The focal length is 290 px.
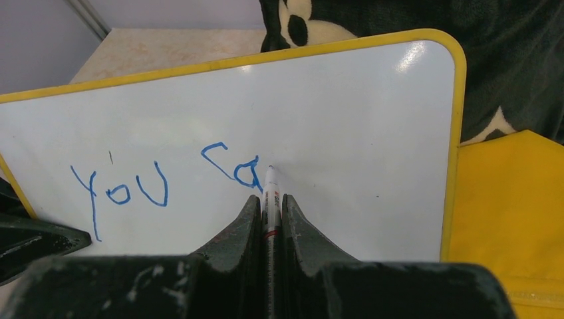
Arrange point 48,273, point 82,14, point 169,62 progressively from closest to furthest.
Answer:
1. point 48,273
2. point 169,62
3. point 82,14

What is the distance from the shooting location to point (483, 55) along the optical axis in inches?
9.12

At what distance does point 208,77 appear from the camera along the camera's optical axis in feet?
0.60

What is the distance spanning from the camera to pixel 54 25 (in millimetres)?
633

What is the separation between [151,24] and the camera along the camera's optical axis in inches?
26.51

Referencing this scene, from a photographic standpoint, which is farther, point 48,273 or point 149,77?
point 149,77

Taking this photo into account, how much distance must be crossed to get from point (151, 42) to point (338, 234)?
2.084 ft

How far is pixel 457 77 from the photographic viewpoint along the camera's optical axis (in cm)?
16.4

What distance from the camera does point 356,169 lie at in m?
0.20

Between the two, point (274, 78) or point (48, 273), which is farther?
point (274, 78)

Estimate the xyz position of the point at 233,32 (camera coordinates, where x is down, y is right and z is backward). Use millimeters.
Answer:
(-273, -103, -605)

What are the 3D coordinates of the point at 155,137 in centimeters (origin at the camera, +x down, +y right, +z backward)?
(-1.7, -9.1, -20.6)

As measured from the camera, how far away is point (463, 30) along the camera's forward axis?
0.21 m

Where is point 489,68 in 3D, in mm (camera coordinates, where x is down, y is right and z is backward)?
(-80, 178, -244)

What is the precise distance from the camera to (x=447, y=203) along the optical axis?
198 millimetres

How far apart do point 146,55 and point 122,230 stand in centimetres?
50.3

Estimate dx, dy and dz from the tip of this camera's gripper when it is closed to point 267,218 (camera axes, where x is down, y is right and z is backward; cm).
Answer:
(0.2, -0.2, 3.7)

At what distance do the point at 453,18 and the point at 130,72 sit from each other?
0.61 metres

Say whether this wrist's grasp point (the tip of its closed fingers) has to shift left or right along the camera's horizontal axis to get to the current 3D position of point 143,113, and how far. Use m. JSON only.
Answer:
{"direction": "left", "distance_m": 0.093}

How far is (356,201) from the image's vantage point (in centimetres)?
20.6

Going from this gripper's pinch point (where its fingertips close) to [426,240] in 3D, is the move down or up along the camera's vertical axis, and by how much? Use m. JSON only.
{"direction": "down", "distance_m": 0.039}

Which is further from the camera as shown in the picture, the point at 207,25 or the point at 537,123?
the point at 207,25

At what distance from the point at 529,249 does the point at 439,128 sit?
0.19 m

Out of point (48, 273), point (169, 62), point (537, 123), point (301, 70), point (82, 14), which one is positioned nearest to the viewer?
point (48, 273)

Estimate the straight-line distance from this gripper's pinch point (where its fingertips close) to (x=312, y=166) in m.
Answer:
0.06

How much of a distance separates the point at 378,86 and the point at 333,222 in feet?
0.34

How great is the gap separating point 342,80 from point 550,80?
0.872ft
